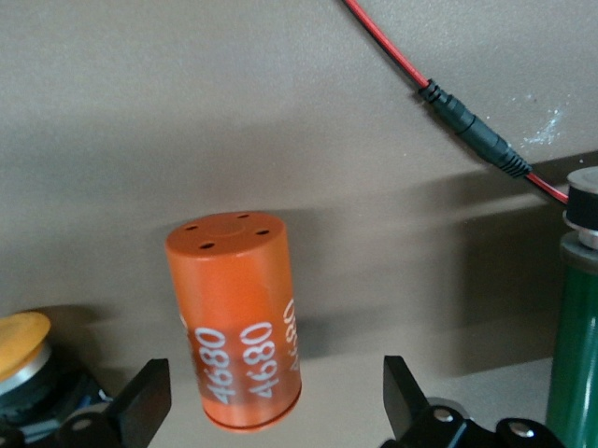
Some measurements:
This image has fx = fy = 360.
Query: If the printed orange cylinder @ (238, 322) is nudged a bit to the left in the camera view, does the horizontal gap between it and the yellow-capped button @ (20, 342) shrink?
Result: yes
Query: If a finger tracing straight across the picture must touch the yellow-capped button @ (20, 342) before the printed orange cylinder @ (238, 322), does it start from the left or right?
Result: left
